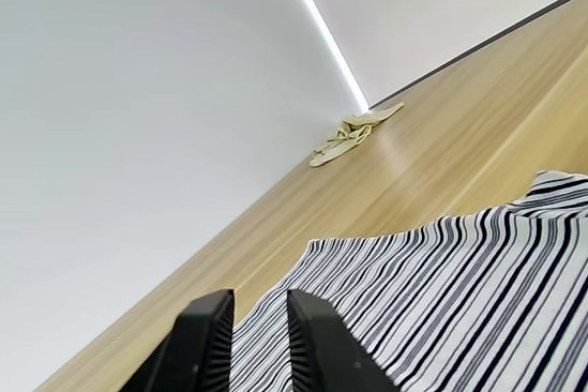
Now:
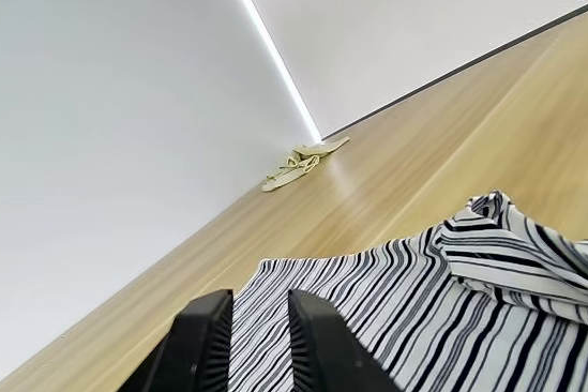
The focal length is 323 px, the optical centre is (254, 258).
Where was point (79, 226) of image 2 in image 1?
[139, 210]
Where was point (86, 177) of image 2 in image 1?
[142, 163]
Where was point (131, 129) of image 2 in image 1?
[180, 112]
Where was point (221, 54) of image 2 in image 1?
[264, 26]
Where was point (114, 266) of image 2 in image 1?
[171, 246]
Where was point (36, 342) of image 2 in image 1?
[109, 317]
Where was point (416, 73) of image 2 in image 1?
[478, 26]
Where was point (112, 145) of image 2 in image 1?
[164, 130]
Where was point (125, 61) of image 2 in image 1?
[172, 44]
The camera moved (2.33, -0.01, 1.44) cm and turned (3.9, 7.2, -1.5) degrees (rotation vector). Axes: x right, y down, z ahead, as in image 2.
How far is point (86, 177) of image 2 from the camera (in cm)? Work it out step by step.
In image 1: (142, 163)
Lens distortion: small
With the camera's turn undone = (142, 163) rotated by (-3.9, -7.2, 1.5) degrees = (99, 179)
Parallax in x = 99 - 86 = 13 px
Pixels from centre = 99 - 254 = -155 px
Depth = (focal length * move right - pixels from centre * move ahead) / parallax = (323 * 2.33 - (-155) * 1.44) / 13 = (752.59 - (-223.2)) / 13 = 975.79 / 13 = 75.1 cm
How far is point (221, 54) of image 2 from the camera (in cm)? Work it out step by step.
In image 1: (264, 26)
Lens distortion: small
With the camera's turn undone = (264, 26) rotated by (-3.9, -7.2, 1.5) degrees = (229, 57)
Parallax in x = 229 - 221 = 8 px, too small to triangulate
Depth: about 90.5 cm
